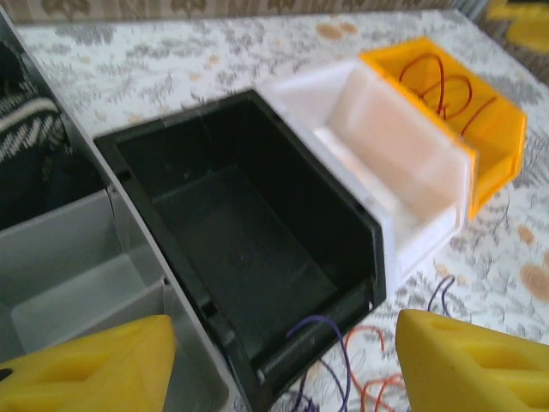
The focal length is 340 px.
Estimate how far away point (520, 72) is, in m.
0.559
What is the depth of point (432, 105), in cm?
38.7
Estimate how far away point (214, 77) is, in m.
0.368
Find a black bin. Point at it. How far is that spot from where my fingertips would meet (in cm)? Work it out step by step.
Where the fingertips would meet: at (283, 328), depth: about 9.4 cm
Black bin: at (241, 233), depth: about 27.0 cm
Ahead = object depth - fingertip depth = 27.0 - 9.4 = 17.6 cm
Right of the fingertips: about -3.1 cm
Down from the fingertips: about -1.3 cm
Total distance = sqrt(ahead^2 + right^2 + down^2) = sqrt(17.6^2 + (-3.1)^2 + (-1.3)^2) = 17.9 cm
